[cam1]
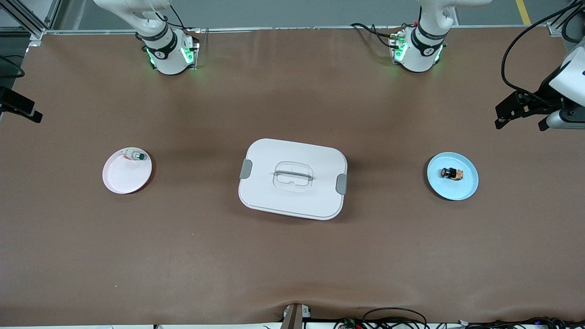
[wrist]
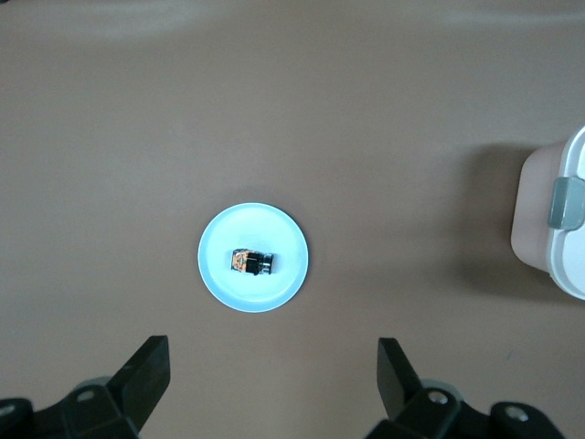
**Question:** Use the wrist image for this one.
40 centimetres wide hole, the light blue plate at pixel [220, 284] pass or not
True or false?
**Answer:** True

